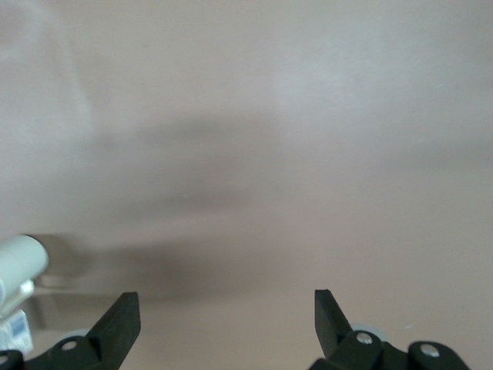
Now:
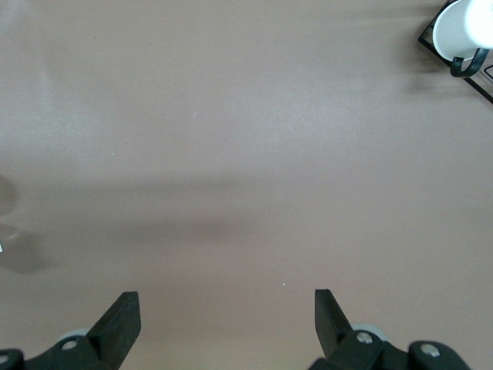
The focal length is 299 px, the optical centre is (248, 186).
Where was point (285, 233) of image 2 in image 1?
[407, 273]
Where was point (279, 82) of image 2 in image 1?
[400, 82]
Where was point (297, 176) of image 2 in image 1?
[424, 203]
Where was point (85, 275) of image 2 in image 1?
[164, 336]
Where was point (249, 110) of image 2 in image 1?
[358, 126]
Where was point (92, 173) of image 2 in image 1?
[158, 224]
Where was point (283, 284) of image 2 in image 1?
[405, 329]
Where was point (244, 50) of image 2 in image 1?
[350, 43]
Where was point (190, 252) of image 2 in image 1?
[288, 303]
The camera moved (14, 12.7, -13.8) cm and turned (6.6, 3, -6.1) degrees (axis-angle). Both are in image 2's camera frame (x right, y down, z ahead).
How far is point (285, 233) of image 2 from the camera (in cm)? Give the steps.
In image 1: (407, 273)
Lens distortion: small
With the camera's turn undone = (407, 273) rotated by (-6.6, -3, 6.1) degrees = (382, 325)
Disparity in x = 382 − 285 = 97 px
Pixels from centre = 382 − 248 = 134 px
Depth = (focal length × move right − pixels from centre × move ahead) / disparity = (299 × 14 − 134 × (-13.8)) / 97 = (4186 − (-1849.2)) / 97 = 6035.2 / 97 = 62.2 cm
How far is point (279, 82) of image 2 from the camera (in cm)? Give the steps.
In image 1: (400, 82)
Lens distortion: small
With the camera's turn undone = (400, 82) rotated by (-6.6, -3, 6.1) degrees = (385, 136)
Disparity in x = 385 − 279 = 106 px
Pixels from centre = 385 − 248 = 137 px
Depth = (focal length × move right − pixels from centre × move ahead) / disparity = (299 × 14 − 137 × (-13.8)) / 106 = (4186 − (-1890.6)) / 106 = 6076.6 / 106 = 57.3 cm
